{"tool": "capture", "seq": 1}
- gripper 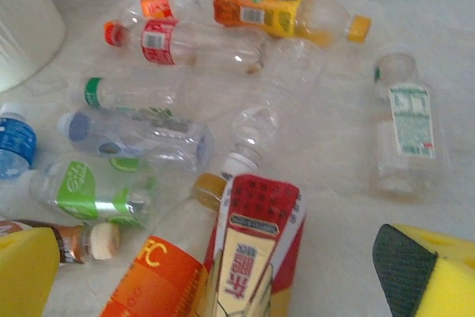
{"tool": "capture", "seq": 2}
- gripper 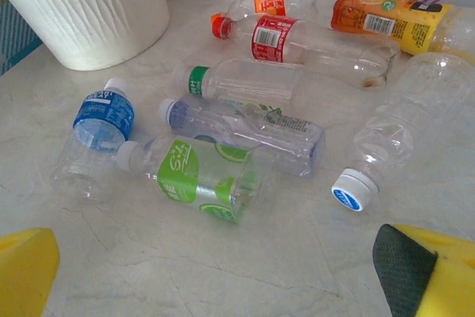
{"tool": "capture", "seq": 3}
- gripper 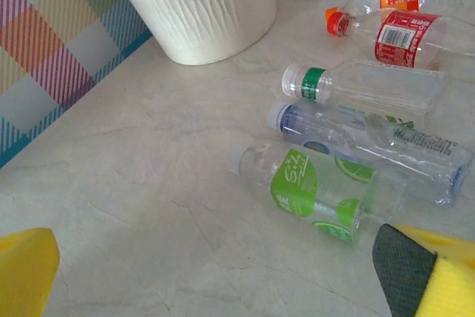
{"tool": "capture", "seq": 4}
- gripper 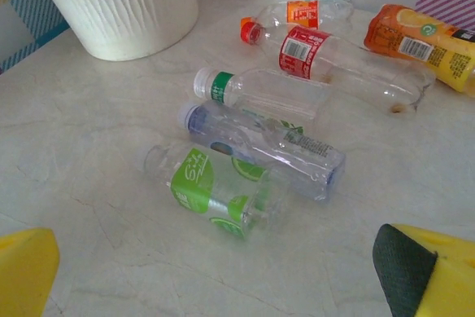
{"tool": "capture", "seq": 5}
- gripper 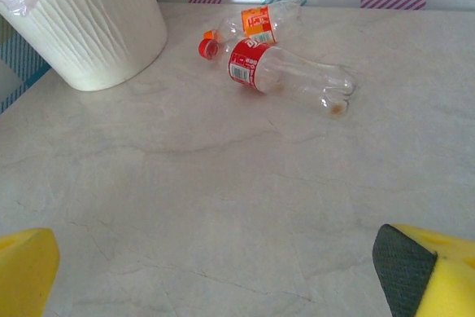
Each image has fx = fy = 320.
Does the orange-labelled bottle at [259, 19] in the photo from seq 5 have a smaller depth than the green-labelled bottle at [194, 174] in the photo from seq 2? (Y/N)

N.

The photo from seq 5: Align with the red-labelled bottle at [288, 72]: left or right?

Right.

